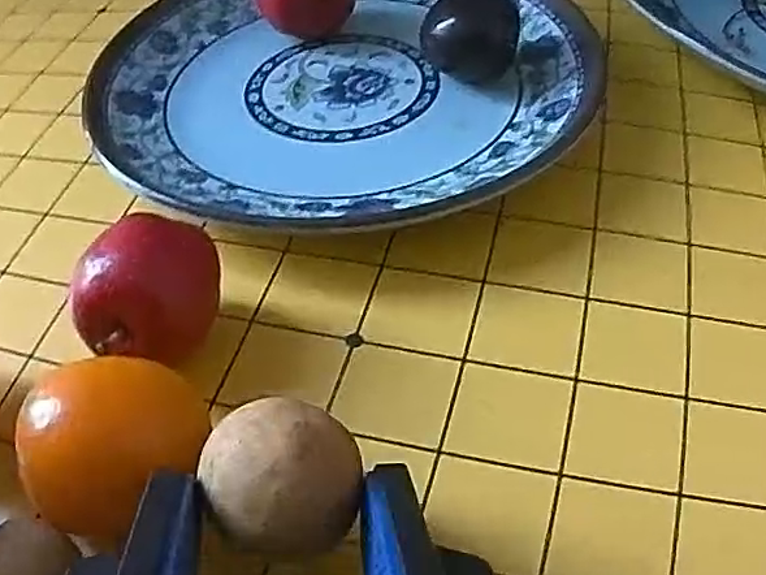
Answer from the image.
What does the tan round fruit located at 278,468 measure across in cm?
2.4 cm
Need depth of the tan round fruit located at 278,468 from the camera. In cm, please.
11.2 cm
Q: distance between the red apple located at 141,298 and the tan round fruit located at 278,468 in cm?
5.4 cm
